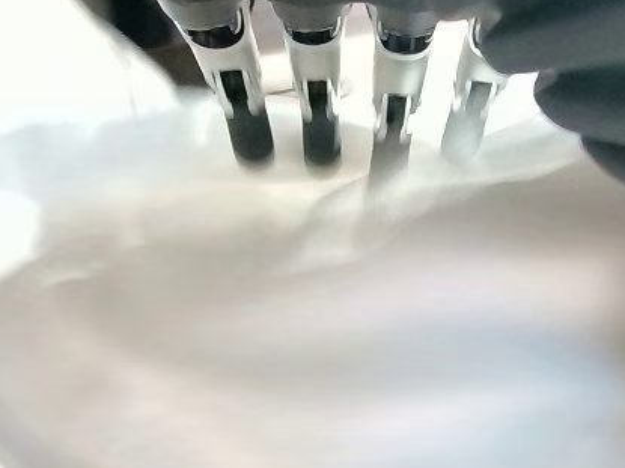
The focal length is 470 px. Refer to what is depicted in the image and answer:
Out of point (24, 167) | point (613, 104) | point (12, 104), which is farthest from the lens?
point (12, 104)

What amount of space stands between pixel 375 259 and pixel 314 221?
0.048 ft

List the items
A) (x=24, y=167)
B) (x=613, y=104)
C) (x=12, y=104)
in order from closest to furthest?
(x=613, y=104), (x=24, y=167), (x=12, y=104)

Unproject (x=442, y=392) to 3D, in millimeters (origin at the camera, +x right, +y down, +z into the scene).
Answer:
(26, 32, 91)

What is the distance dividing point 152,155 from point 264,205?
0.028 metres

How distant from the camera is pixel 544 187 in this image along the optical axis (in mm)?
88

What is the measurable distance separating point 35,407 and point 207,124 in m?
0.070

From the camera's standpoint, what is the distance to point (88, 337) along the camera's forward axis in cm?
10.3

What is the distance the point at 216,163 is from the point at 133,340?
42 mm

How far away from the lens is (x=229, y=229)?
0.327 feet

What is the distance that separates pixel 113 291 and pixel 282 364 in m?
0.041

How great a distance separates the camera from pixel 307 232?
0.095 m

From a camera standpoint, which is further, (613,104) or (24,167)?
(24,167)

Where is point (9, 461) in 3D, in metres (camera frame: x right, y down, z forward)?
(-0.062, 0.047, 0.099)

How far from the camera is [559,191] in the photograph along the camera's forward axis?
0.088m

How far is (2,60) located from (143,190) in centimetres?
62.3

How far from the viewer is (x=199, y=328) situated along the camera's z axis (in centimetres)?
9.9

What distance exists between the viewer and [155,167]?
10.5 centimetres

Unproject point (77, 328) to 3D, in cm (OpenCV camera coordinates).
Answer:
(-5.0, 2.1, 10.4)

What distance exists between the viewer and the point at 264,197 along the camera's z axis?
0.318 feet

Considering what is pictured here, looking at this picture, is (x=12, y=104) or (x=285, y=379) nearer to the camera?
(x=285, y=379)

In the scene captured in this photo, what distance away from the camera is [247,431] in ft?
0.315
